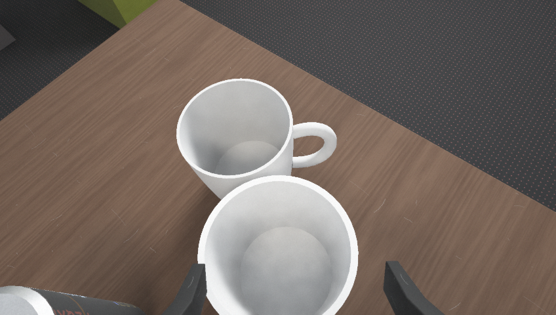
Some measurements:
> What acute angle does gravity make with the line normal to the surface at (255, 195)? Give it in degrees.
89°
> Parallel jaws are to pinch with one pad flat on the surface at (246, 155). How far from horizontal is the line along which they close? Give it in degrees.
90°
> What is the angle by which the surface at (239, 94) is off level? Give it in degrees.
88°
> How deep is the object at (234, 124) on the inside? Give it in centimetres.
8 cm
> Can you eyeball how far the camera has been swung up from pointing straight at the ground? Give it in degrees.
28°
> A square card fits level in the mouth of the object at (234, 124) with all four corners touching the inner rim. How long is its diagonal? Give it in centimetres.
8 cm
